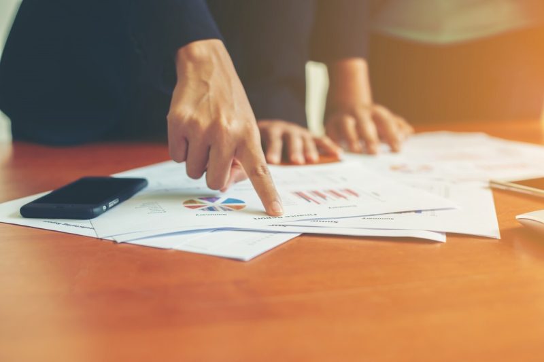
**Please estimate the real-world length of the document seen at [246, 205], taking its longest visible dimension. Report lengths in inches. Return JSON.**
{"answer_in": 12.1}

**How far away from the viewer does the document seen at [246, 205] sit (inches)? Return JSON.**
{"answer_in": 23.3}

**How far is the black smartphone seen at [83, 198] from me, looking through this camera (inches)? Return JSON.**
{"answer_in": 22.8}

